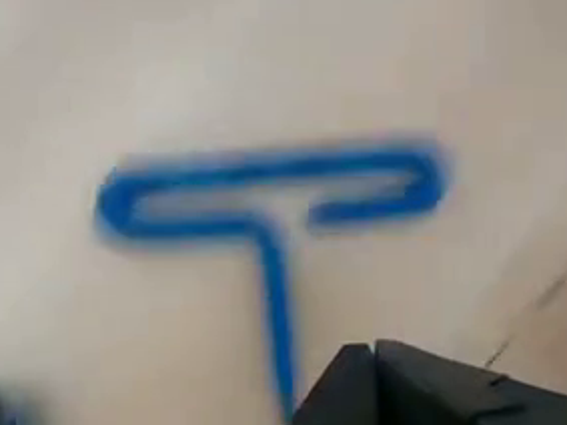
Q1. Guess how far the blue T-handle key at (271, 197) is from the lens. Measure in mm. Roughly is fine. Format: JSON
A1. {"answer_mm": 151}

Q2. Relative to the camera, is the point at (15, 73) farther off than the point at (525, 423)? Format: JSON
A2. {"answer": true}

Q3. Estimate the camera's range to the point at (557, 297). Measure in mm. Roughly is fine. Format: JSON
A3. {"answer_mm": 148}

Q4. How much distance separates the camera from the point at (241, 263), in mm? Roughly is fine. Format: JSON
A4. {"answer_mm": 150}

Q5. How far from the camera would you say the point at (175, 351) is, in mm? Roughly is fine. Format: JSON
A5. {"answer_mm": 148}

Q6. Where along the depth axis is the point at (459, 301), counting from the camera, in mm? Roughly is fine. Format: JSON
A6. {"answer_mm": 148}

